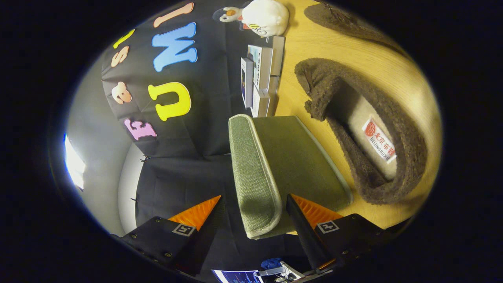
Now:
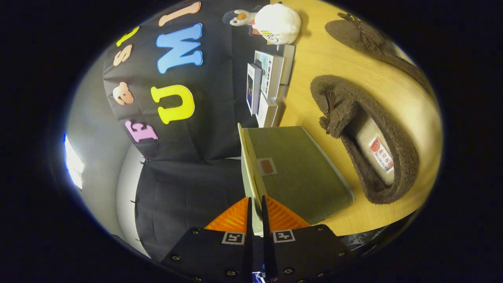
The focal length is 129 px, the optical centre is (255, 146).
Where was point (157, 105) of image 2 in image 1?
[155, 102]
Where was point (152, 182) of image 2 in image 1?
[152, 180]
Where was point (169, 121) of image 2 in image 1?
[166, 118]
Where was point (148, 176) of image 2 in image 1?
[149, 173]
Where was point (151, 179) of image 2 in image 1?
[151, 176]
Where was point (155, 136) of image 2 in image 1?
[154, 134]
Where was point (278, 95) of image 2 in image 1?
[270, 86]
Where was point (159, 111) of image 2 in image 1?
[157, 108]
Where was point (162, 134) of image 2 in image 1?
[160, 131]
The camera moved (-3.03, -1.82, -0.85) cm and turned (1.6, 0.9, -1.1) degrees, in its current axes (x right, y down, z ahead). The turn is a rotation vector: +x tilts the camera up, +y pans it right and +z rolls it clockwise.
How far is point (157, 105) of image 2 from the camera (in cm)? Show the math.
Same point in image 1: (155, 102)
Lens distortion: too large to triangulate
Estimated depth: about 68.6 cm
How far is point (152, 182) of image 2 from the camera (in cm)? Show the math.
Same point in image 1: (152, 180)
Lens distortion: too large to triangulate
Estimated depth: about 83.6 cm
